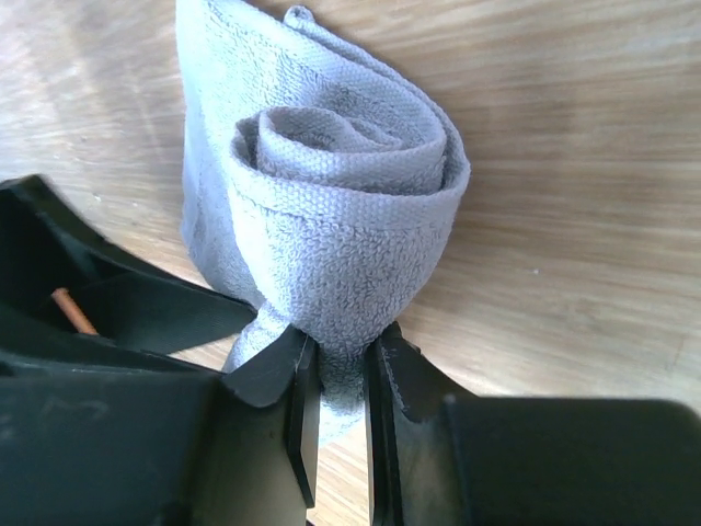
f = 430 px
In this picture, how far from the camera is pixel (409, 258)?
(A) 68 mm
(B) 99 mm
B
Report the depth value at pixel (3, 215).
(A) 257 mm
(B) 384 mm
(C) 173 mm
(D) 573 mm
C
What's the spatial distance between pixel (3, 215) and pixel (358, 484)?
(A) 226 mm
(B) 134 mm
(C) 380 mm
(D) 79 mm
A
